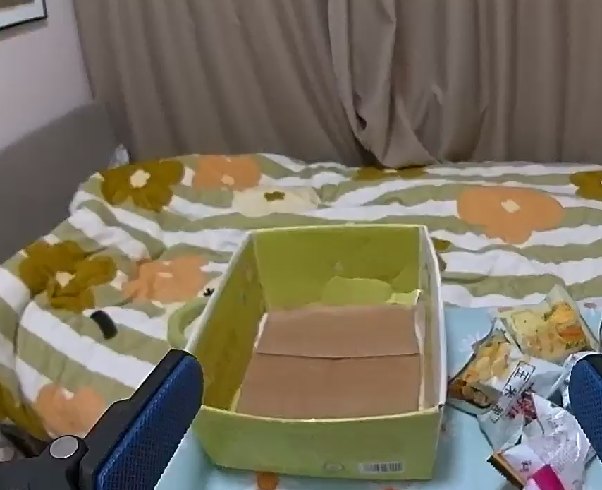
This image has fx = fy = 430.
1. What's the depth to pixel (x=570, y=216)? Reply in plain English.
The distance from the camera to pixel (x=570, y=216) comes out to 98.6 cm.
2. Depth comparison between pixel (x=346, y=1) and pixel (x=427, y=116): which is farther? Reply in plain English.
Between pixel (x=346, y=1) and pixel (x=427, y=116), the more distant from the lens is pixel (x=427, y=116).
3. Camera distance of pixel (x=126, y=36)? Reply in plain English.
Pixel (x=126, y=36) is at a depth of 142.9 cm.
4. Need depth of pixel (x=434, y=379) from the camera. Reply in plain English.
Looking through the camera, pixel (x=434, y=379) is about 37.5 cm away.
5. Pixel (x=306, y=144) or pixel (x=210, y=390): which one is nearer the camera? Reply in plain English.
Comparing pixel (x=306, y=144) and pixel (x=210, y=390), the smaller distance from the camera belongs to pixel (x=210, y=390).
